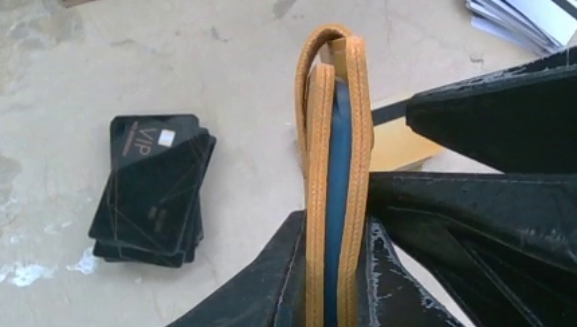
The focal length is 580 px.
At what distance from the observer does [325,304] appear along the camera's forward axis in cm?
11.1

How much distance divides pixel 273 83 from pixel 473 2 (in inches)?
7.83

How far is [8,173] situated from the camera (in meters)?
0.411

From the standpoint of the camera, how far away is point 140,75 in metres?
0.447

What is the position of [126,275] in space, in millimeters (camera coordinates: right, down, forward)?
(-103, 73, 398)

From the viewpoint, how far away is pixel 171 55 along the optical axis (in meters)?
0.457

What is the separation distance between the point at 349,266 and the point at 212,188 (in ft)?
1.068

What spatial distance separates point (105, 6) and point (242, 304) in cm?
42.3

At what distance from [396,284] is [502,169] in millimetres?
71

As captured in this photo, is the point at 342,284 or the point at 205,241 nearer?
the point at 342,284

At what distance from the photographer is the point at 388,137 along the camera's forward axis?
1.390 feet

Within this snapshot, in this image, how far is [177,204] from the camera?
384 millimetres

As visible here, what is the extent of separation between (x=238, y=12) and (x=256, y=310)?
0.419 m

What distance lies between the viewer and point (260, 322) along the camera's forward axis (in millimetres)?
81

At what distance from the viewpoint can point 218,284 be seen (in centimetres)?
40.4

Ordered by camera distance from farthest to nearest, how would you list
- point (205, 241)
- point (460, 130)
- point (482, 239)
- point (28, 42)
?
point (28, 42) > point (205, 241) > point (460, 130) > point (482, 239)

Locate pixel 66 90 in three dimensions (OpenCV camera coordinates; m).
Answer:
(-0.157, -0.053, 0.435)

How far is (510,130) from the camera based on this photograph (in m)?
0.138

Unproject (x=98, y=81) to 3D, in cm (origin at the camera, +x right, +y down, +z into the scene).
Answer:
(-13.7, -6.1, 44.2)

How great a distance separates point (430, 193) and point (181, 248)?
0.277 meters

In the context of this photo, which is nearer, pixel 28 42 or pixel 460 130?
pixel 460 130

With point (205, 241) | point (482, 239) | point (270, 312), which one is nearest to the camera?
point (270, 312)

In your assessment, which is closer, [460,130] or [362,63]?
[362,63]
